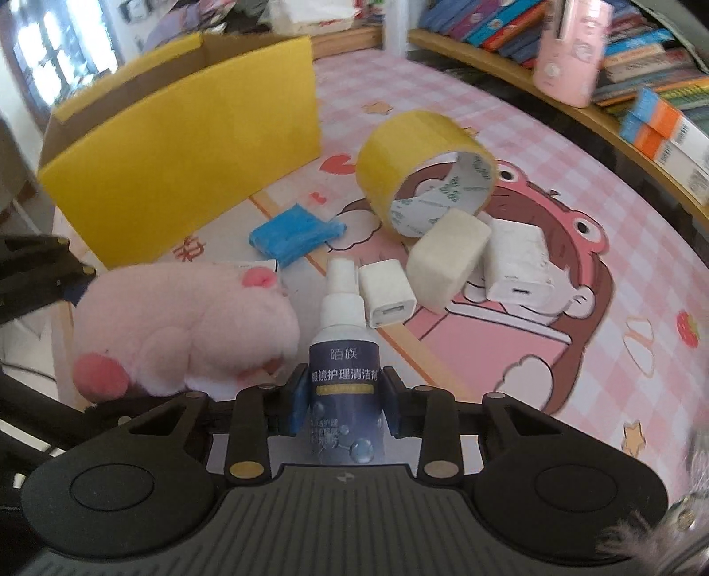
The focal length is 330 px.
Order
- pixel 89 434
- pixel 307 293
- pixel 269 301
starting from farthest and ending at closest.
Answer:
1. pixel 307 293
2. pixel 269 301
3. pixel 89 434

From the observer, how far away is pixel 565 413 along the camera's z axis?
0.514ft

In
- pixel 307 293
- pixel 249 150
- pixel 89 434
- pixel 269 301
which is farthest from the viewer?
pixel 249 150

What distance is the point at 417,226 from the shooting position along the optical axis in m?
0.23

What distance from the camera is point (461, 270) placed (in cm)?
17.0

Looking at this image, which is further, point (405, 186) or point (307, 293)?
point (405, 186)

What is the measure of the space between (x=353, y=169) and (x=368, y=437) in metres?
0.23

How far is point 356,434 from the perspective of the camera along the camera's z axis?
4.79 inches

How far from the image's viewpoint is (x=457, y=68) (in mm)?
472

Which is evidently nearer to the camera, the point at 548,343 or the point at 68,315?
the point at 548,343

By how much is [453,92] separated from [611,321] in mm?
354

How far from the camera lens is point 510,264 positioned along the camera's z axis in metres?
0.18

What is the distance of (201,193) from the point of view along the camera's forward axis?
0.756ft

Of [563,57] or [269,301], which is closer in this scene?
[269,301]

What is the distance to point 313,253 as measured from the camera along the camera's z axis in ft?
0.75

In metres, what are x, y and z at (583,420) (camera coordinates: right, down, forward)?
(0.147, 0.076, 0.152)

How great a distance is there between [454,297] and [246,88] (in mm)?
204

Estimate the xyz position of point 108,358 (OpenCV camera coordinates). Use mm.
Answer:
(-84, 23, 95)

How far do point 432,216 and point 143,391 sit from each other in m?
0.22

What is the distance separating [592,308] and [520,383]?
0.09 metres

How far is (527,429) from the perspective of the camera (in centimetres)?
7.0

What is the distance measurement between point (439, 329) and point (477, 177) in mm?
112

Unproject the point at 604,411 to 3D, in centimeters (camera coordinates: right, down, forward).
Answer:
(16.6, 7.4, 15.2)
